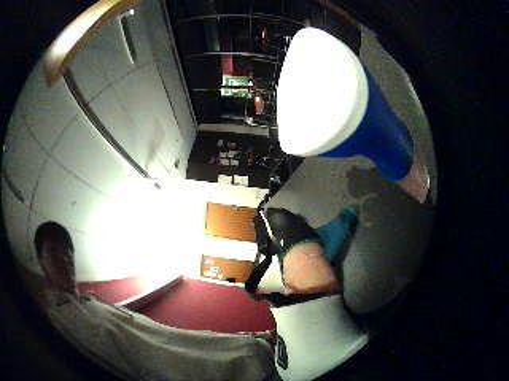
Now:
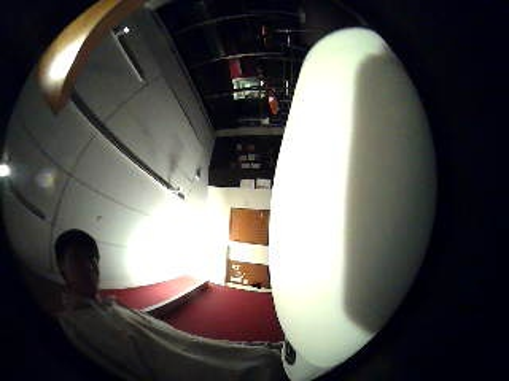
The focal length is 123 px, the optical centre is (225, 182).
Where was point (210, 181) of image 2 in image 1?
[188, 175]
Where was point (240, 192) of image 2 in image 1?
[218, 188]
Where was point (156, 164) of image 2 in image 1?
[135, 150]
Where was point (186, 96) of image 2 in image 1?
[174, 85]
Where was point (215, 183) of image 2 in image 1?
[193, 177]
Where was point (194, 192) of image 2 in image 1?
[171, 184]
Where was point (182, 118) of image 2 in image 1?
[166, 106]
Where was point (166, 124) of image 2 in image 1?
[150, 111]
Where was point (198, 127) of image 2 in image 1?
[181, 118]
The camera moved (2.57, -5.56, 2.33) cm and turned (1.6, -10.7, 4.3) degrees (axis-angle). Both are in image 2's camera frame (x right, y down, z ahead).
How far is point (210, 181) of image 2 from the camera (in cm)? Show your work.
In image 1: (188, 175)
Lens distortion: small
With the camera's turn undone = (188, 175) rotated by (-1.6, 10.7, -4.3) degrees = (212, 180)
Disparity in x = 212 − 210 = 2 px, too small to triangulate
Depth by eye ≈ 455.9 cm
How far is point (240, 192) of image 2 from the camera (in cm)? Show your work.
In image 1: (218, 188)
Lens distortion: small
With the camera's turn undone = (218, 188) rotated by (-1.6, 10.7, -4.3) degrees = (242, 191)
Disparity in x = 242 − 240 = 2 px, too small to triangulate
Depth by eye ≈ 433.8 cm
